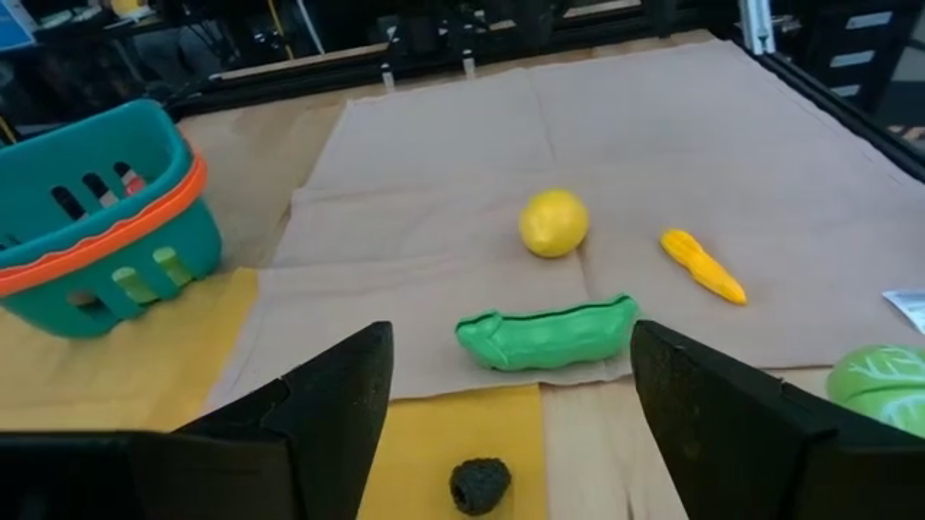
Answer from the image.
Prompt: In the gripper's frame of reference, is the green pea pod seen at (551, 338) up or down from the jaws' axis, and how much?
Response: The gripper's vertical error to the green pea pod seen at (551, 338), expressed in its own frame, is 6.0 cm down.

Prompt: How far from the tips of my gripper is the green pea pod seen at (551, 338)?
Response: The fingertips are 13.2 cm from the green pea pod seen at (551, 338).

